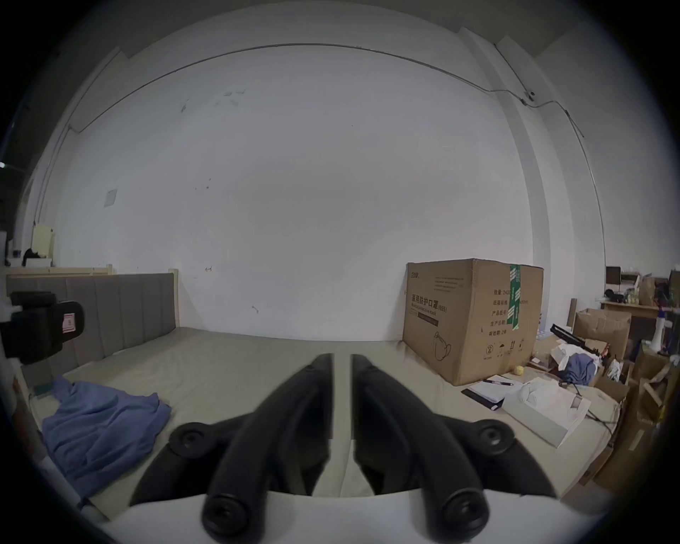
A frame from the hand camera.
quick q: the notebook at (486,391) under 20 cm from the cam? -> no
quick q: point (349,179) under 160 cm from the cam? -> yes
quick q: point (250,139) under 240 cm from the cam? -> yes
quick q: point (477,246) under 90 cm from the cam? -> no
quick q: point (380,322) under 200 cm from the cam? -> yes
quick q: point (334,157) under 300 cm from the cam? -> yes
